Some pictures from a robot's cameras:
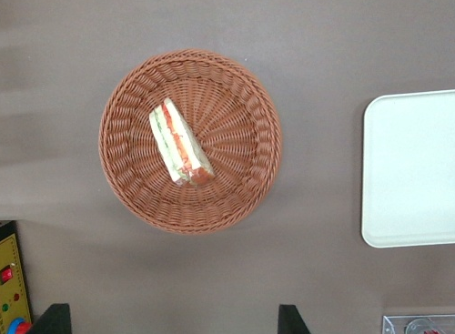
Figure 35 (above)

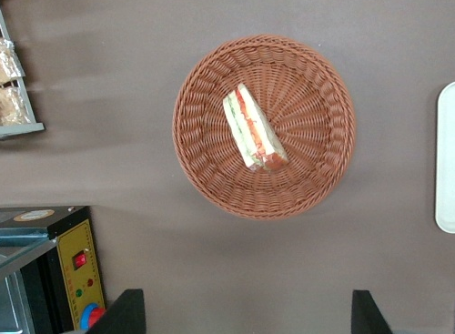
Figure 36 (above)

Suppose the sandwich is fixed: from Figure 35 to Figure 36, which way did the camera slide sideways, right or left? Left.
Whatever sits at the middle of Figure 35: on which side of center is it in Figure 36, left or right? Right.
